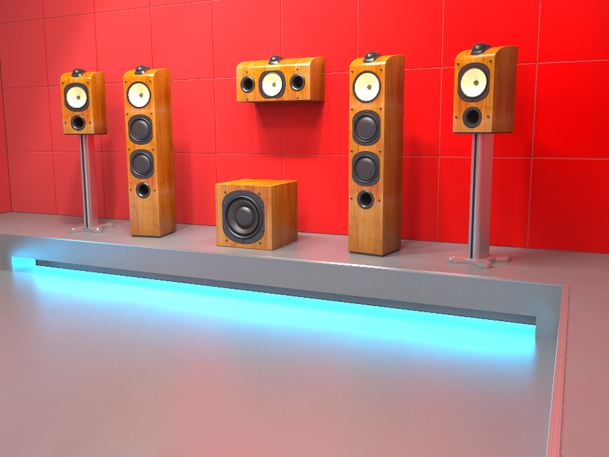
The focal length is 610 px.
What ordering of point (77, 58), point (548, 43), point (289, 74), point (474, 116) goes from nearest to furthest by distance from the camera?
point (474, 116) → point (548, 43) → point (289, 74) → point (77, 58)

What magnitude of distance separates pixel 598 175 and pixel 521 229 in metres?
0.48

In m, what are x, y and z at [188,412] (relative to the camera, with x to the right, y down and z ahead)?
(-0.38, 0.60, 2.01)

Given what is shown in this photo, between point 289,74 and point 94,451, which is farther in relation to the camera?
point 289,74

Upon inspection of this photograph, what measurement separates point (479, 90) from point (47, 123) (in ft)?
11.1

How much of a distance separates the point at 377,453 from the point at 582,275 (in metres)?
1.55

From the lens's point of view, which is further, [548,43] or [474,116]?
[548,43]

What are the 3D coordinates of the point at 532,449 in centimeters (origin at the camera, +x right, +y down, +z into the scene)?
(66, 64, 179)

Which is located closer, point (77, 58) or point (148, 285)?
point (148, 285)

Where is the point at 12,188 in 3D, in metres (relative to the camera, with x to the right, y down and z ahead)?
(-2.41, -0.33, 4.97)

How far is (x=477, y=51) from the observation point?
2.86 metres

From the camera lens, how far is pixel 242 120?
158 inches

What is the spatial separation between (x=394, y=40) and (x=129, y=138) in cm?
169

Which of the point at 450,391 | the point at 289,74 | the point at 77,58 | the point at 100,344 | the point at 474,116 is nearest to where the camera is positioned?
the point at 450,391

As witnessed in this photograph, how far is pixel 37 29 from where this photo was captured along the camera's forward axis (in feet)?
15.1

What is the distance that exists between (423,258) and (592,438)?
184 centimetres

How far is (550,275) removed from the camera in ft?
9.21

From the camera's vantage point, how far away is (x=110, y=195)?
4.56 metres

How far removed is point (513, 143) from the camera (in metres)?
3.37

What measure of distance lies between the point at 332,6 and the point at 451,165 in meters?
1.19

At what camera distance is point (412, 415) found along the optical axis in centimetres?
199

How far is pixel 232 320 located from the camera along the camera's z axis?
117 inches

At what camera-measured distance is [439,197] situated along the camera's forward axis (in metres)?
3.57
